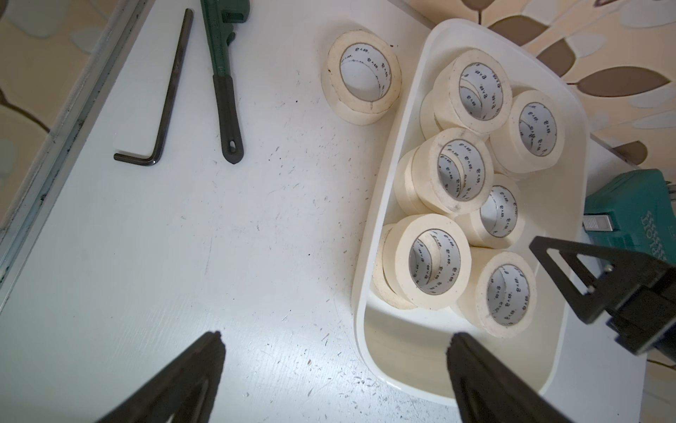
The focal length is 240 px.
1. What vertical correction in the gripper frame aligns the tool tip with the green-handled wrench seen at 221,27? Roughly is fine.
Shift 15 centimeters up.
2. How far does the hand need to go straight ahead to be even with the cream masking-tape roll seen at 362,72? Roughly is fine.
Still 37 centimeters.
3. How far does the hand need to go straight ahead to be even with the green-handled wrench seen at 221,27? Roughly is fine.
Still 31 centimeters.
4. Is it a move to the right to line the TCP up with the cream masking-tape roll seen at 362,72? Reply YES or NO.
YES
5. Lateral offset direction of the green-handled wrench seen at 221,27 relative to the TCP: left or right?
The green-handled wrench seen at 221,27? left.
